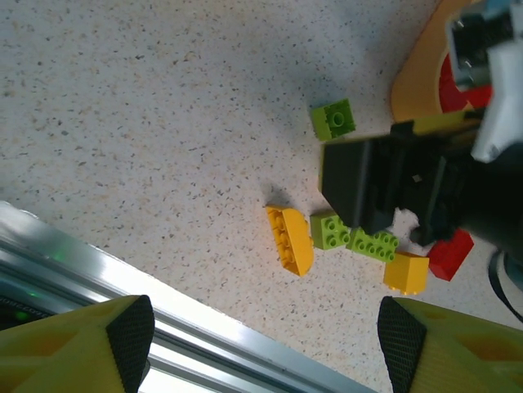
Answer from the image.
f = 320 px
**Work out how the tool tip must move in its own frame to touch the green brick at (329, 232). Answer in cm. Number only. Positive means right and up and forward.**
(6, -10, 19)

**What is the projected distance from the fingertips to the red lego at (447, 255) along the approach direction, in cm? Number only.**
24

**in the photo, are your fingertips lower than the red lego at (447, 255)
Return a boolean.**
True

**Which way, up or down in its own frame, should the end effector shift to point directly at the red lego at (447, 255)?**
down

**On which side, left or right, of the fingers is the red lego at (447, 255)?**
right

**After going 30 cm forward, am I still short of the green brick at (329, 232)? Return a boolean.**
False

